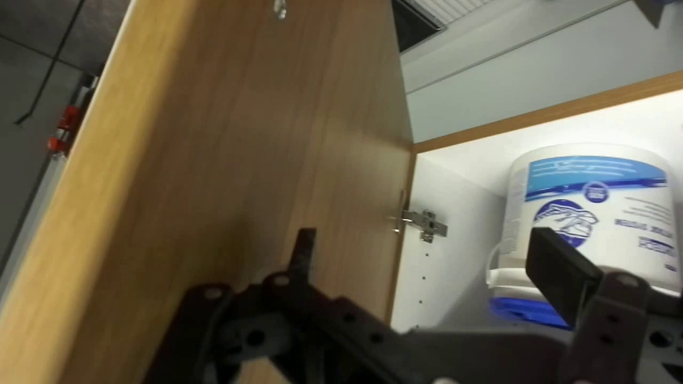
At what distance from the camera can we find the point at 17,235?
4250 mm

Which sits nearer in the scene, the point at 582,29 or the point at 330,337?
the point at 330,337

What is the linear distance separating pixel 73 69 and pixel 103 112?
5755 millimetres

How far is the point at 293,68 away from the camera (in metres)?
0.159

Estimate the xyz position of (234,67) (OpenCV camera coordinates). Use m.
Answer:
(-0.033, -0.038, 0.120)

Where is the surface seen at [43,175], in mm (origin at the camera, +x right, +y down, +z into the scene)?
(-3376, -192, 4415)

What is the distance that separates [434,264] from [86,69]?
17.449 ft

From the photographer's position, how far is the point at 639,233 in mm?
372

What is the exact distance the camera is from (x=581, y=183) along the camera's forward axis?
40.5 cm

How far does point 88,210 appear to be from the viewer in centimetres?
8.6

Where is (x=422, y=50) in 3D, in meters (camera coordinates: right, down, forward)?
(0.240, -0.428, 1.176)

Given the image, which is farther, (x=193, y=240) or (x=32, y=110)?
(x=32, y=110)

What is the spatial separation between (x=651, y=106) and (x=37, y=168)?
5.535 m

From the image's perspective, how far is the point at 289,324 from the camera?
10.2 centimetres

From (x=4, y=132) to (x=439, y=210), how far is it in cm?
548.7

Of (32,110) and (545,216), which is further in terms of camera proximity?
(32,110)

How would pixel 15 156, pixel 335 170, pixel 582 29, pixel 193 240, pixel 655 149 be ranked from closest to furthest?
pixel 193 240 < pixel 335 170 < pixel 655 149 < pixel 582 29 < pixel 15 156

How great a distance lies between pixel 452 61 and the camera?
1092mm

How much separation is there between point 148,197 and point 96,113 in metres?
0.023

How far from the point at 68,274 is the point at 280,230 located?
87 mm

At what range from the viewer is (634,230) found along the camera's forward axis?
0.373 metres

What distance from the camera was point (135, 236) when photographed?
9.1 centimetres

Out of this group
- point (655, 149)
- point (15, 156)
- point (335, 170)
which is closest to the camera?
point (335, 170)
